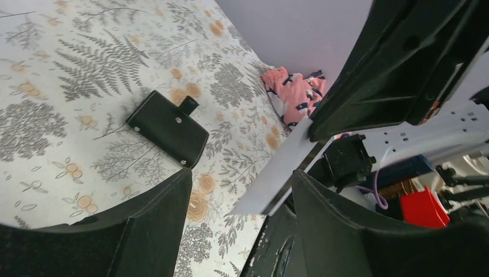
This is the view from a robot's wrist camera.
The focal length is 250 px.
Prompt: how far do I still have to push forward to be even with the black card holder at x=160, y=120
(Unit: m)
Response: 0.151 meters

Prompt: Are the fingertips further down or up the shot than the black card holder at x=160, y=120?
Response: down

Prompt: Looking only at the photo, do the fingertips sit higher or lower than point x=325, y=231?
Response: higher

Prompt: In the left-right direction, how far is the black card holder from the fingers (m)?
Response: left: 0.112 meters

